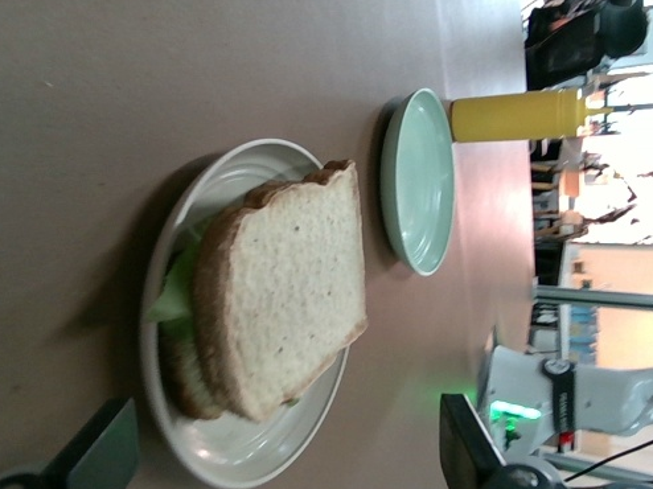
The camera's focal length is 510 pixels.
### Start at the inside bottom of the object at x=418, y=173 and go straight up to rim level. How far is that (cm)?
Around 2.2 cm

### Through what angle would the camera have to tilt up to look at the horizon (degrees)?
Around 29 degrees

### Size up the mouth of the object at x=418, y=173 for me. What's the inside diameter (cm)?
Around 19.7 cm

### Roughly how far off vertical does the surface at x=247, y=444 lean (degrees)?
Around 70 degrees

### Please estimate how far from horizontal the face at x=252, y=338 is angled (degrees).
Around 2 degrees

